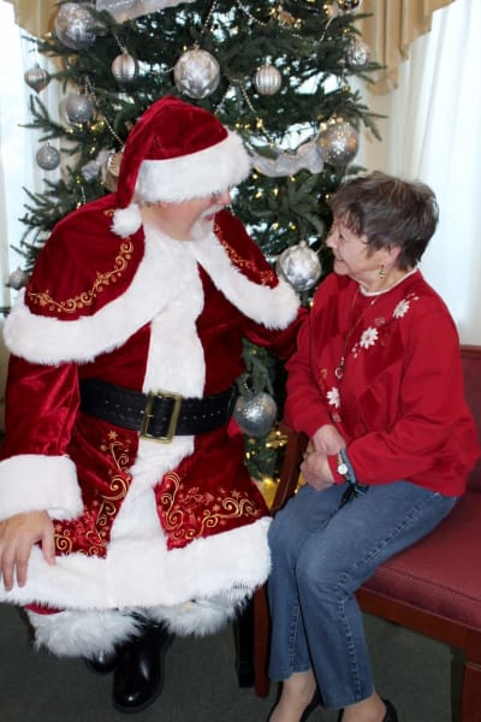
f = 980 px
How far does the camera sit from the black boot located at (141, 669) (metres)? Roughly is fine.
about 2.25 metres
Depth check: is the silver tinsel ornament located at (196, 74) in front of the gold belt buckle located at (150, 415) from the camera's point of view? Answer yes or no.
no
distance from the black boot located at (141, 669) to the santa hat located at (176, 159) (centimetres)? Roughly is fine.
about 116 centimetres
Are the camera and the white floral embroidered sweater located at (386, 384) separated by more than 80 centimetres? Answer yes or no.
yes
